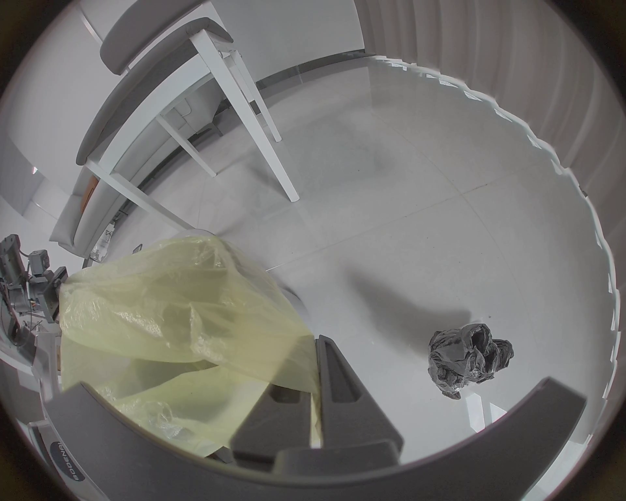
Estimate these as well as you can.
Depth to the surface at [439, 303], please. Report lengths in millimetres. 269 millimetres
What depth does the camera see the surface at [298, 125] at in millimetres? 643 millimetres
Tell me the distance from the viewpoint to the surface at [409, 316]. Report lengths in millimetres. 279 millimetres
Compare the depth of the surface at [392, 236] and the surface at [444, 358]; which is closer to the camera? the surface at [444, 358]
